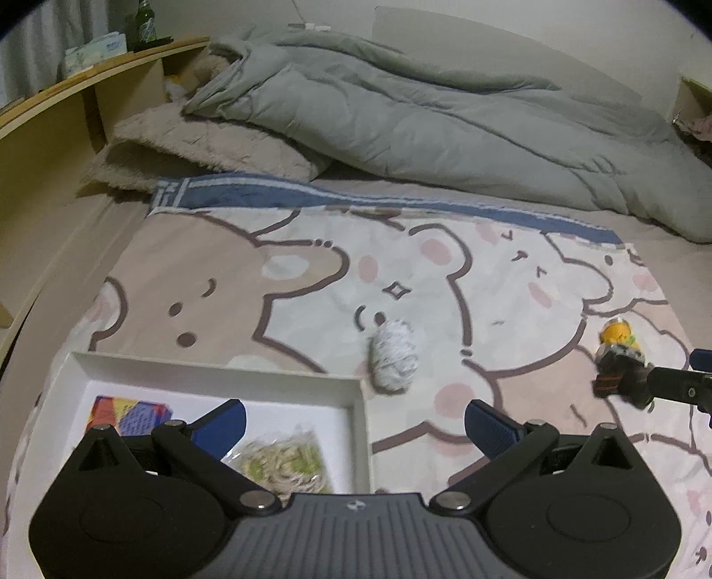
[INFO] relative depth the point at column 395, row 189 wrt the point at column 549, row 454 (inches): 22
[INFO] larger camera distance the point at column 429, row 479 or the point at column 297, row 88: point at column 297, row 88
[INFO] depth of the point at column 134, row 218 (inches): 20
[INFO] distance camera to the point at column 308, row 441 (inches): 11
